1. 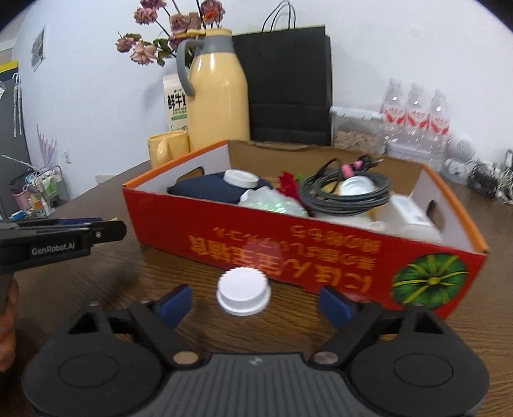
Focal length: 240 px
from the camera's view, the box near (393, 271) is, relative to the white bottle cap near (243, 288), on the right.
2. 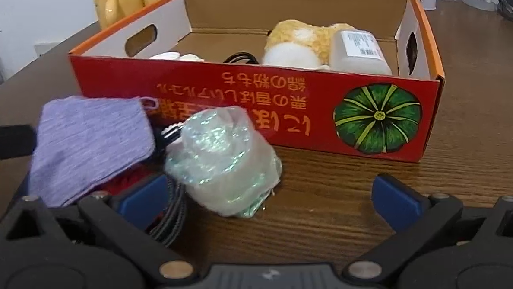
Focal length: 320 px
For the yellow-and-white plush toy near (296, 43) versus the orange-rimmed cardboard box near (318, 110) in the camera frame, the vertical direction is up.
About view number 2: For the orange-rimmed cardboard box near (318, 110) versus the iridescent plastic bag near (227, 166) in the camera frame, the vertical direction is up.
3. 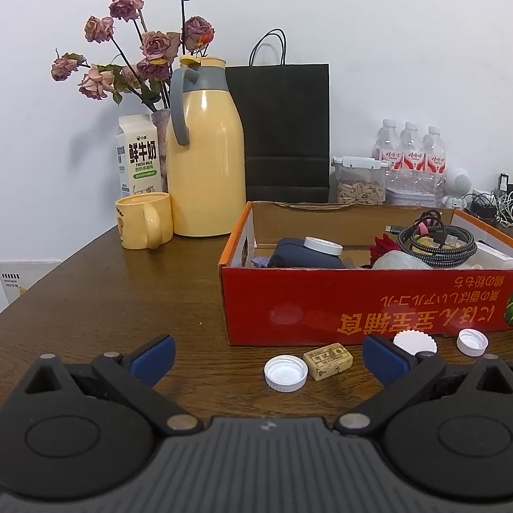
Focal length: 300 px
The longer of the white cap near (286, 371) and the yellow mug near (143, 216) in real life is the yellow mug.
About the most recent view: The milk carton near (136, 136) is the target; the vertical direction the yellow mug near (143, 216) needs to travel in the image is up.
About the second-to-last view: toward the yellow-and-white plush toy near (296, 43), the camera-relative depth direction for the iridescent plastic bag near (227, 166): farther
